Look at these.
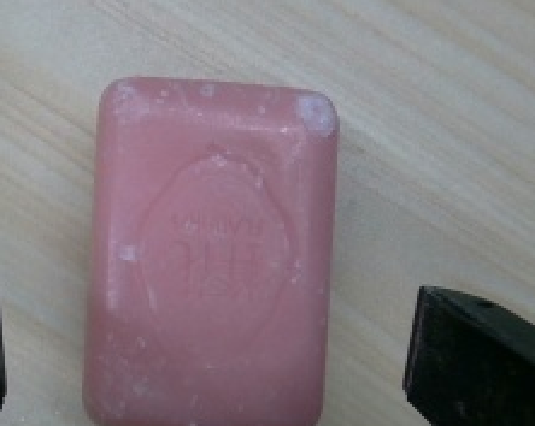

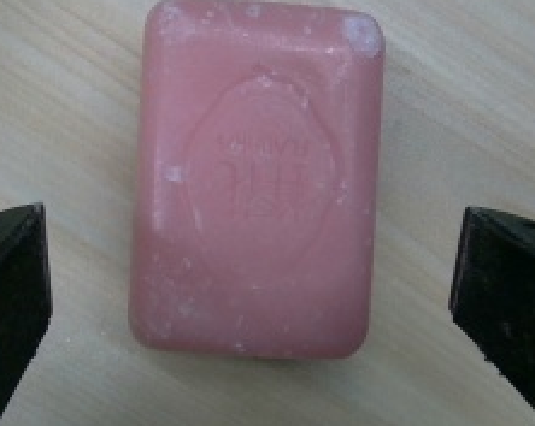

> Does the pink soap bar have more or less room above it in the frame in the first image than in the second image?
more
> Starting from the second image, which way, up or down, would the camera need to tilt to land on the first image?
up
